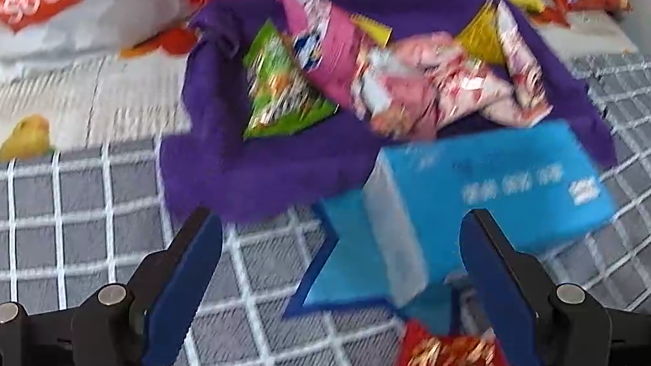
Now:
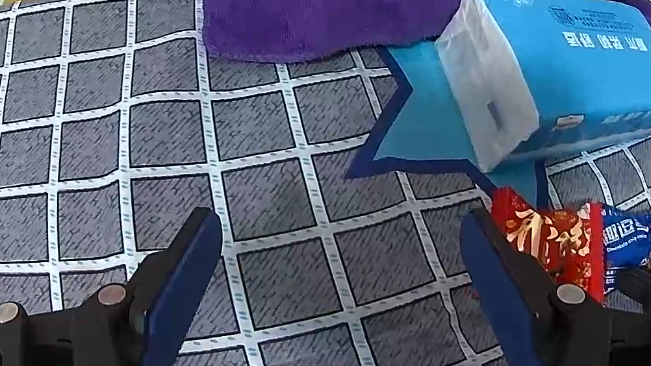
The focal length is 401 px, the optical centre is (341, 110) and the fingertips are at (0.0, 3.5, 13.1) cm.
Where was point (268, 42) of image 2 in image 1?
[217, 210]
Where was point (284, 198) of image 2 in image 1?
[236, 335]
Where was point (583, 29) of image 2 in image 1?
[488, 176]
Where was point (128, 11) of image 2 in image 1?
[104, 178]
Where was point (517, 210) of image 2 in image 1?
[423, 339]
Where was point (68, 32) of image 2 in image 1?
[58, 195]
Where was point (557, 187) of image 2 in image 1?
[471, 309]
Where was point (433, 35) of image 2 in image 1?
[359, 184]
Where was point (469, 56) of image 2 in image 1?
[383, 211]
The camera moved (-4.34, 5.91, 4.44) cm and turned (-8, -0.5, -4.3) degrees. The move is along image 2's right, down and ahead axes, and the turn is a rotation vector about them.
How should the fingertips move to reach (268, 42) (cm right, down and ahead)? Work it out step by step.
Same point in image 1: (217, 210)
Lens distortion: too large to triangulate
Depth by eye ≈ 20.1 cm
Right of the camera = (x - centre x) * depth / focal length = (268 - 341) * 20.1 / 401 = -3.7 cm
Down from the camera = (y - centre y) * depth / focal length = (42 - 110) * 20.1 / 401 = -3.4 cm
Offset = (right, down, depth) - fingertips = (-3.7, -3.4, 20.1) - (0.0, 3.5, 13.1) = (-3.7, -6.9, 7.0) cm
Between the fingers? no
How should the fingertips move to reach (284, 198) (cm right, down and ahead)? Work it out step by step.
Same point in image 1: (236, 335)
Lens distortion: too large to triangulate
Depth by eye ≈ 17.3 cm
Right of the camera = (x - centre x) * depth / focal length = (284 - 341) * 17.3 / 401 = -2.5 cm
Down from the camera = (y - centre y) * depth / focal length = (198 - 110) * 17.3 / 401 = 3.8 cm
Offset = (right, down, depth) - fingertips = (-2.5, 3.8, 17.3) - (0.0, 3.5, 13.1) = (-2.5, 0.3, 4.2) cm
Between the fingers? no
